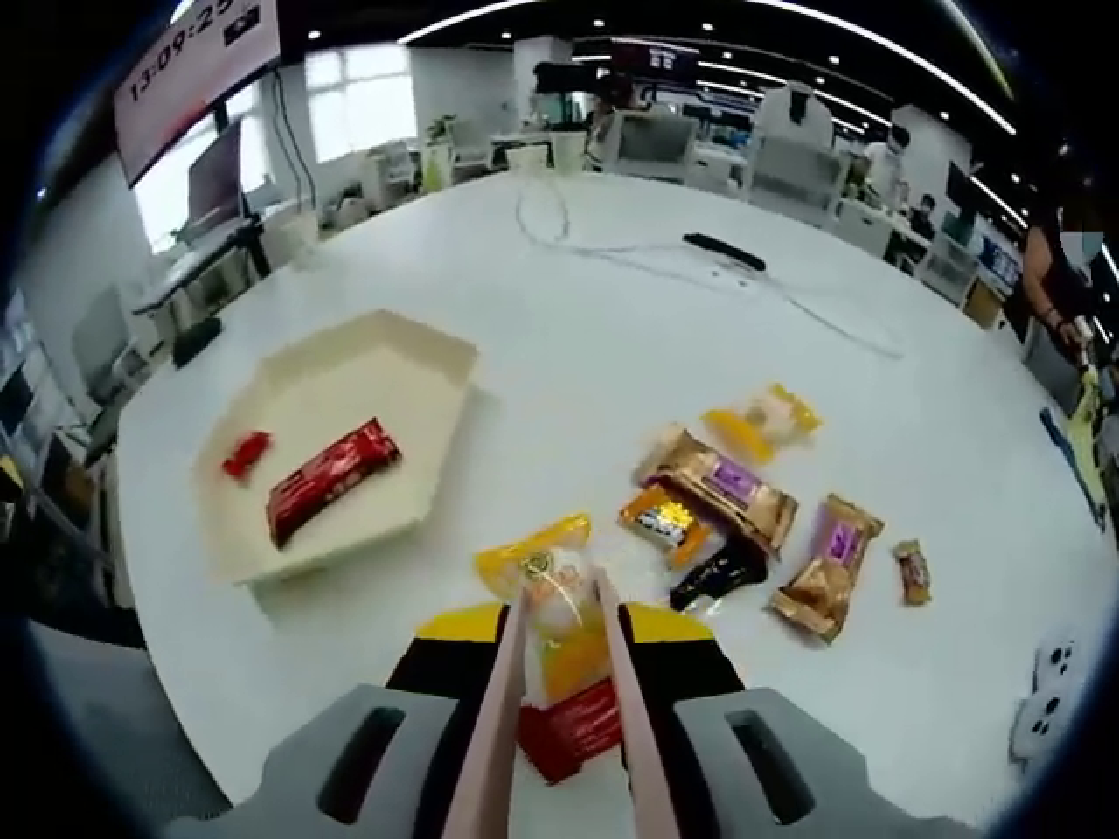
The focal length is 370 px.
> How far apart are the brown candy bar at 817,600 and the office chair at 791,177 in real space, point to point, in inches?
~69.3 in
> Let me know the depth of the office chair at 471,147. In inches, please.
~106.0 in
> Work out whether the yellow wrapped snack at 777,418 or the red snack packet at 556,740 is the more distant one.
The yellow wrapped snack
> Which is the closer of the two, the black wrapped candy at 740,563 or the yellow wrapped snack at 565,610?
The yellow wrapped snack
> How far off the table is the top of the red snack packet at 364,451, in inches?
~0.8 in
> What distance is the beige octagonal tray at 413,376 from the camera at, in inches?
~9.4 in
